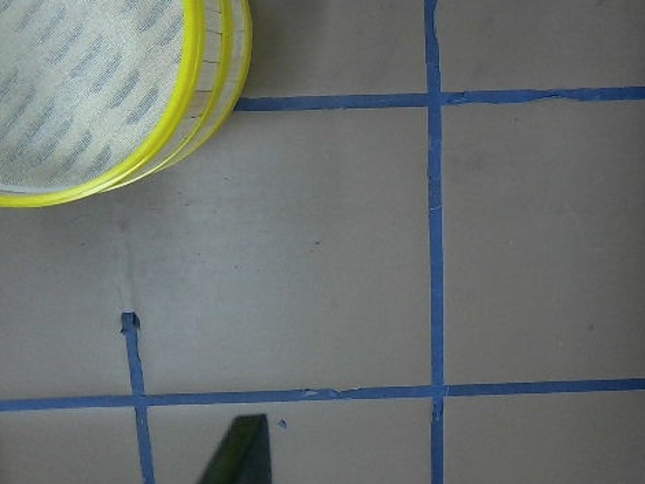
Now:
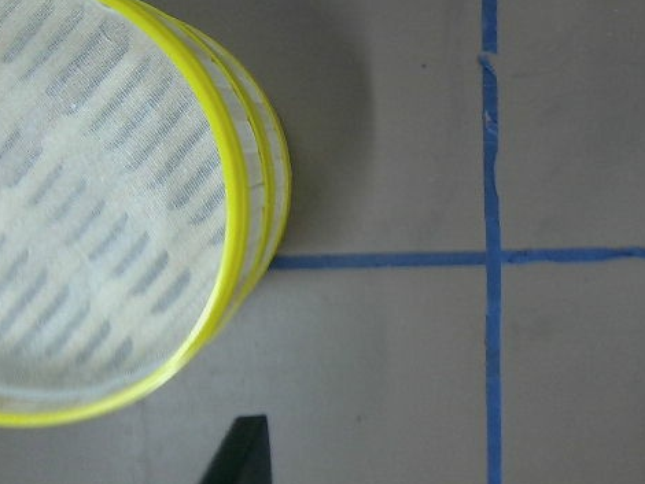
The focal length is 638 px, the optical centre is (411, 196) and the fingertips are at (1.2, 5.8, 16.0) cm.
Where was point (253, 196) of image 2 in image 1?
[209, 18]
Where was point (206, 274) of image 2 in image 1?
[171, 89]
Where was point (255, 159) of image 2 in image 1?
out of view
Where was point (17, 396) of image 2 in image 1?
[12, 191]
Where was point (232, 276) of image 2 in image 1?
[189, 87]
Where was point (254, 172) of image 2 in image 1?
out of view
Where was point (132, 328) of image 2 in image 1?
[110, 137]
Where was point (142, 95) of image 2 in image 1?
out of view
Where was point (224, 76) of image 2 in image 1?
out of view
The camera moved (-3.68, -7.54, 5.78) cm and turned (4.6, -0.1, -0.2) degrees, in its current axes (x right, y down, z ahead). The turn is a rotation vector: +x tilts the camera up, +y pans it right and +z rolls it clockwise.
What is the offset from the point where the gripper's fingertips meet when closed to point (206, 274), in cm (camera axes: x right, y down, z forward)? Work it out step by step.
In image 1: (171, 89)
Lens distortion: small
Without the rotation = (171, 89) rotated by (-4.6, 0.1, 0.2) degrees = (175, 140)
Disparity in y = 140 − 274 = -134 px
Pixels from centre = 140 − 196 = -56 px
Depth = (focal length × move down − pixels from centre × move ahead) / disparity = (638 × (-7.54) − (-56) × 5.78) / (-134) = (-4810.52 − (-323.68)) / (-134) = -4486.84 / (-134) = 33.5 cm
Right of the camera = (x − centre x) × depth / focal length = (206 − 411) × 33.5 / 638 = -10.8 cm
Down from the camera = (y − centre y) × depth / focal length = (274 − 196) × 33.5 / 638 = 4.1 cm
Offset = (right, down, depth) − fingertips = (-10.8, 4.1, 33.5) − (1.2, 5.8, 16.0) = (-12.0, -1.7, 17.5) cm
If I closed now, would that point be between the fingertips? no
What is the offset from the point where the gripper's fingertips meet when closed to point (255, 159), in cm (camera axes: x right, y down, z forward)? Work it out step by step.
In image 1: out of view, so can't triangulate
Depth by eye ≈ 33.1 cm
Right of the camera = (x − centre x) × depth / focal length = (255 − 411) × 33.1 / 638 = -8.1 cm
Down from the camera = (y − centre y) × depth / focal length = (159 − 196) × 33.1 / 638 = -1.9 cm
Offset = (right, down, depth) − fingertips = (-8.1, -1.9, 33.1) − (1.2, 5.8, 16.0) = (-9.3, -7.7, 17.1) cm
If I closed now, would that point be between the fingertips? no
